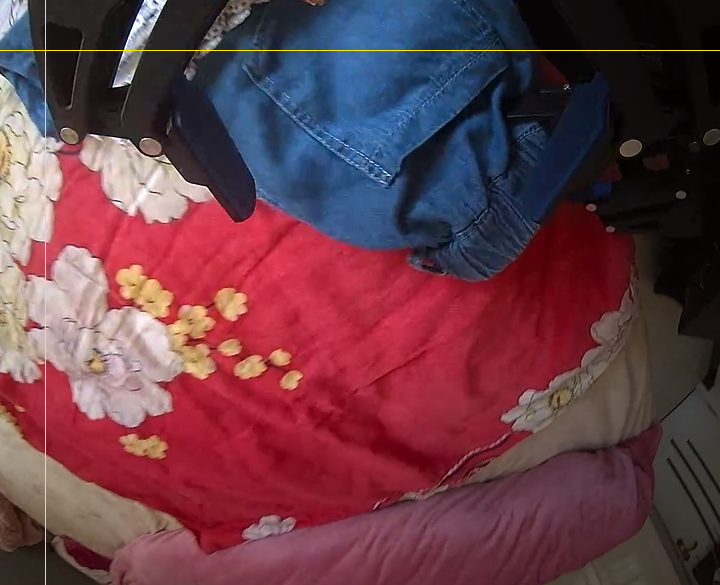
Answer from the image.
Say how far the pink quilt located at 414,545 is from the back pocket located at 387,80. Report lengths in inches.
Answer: 18.8 inches.
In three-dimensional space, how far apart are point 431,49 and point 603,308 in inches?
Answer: 9.0 inches.
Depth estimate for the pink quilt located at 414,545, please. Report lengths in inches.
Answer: 13.5 inches.
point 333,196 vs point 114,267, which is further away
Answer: Point 114,267.
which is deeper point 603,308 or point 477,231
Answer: Point 603,308.
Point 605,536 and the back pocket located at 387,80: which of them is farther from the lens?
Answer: Point 605,536.
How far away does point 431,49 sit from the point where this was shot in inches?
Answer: 4.9 inches.
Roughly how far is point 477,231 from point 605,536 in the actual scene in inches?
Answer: 18.2 inches.
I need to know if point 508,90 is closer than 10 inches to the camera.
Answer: Yes.
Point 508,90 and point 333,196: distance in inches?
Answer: 3.9 inches.
